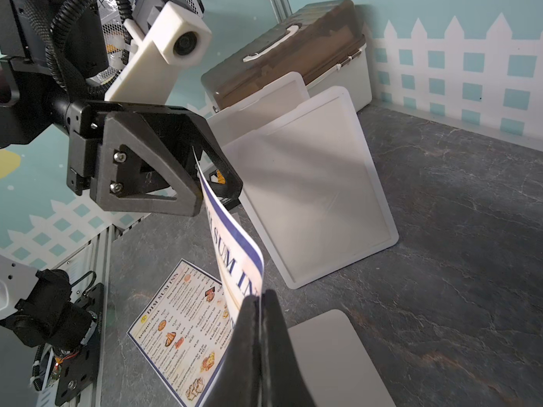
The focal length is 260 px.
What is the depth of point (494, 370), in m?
0.243
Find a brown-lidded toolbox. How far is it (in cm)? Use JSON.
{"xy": [316, 40], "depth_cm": 50.3}
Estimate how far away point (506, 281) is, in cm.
28.3
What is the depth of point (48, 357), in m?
0.495
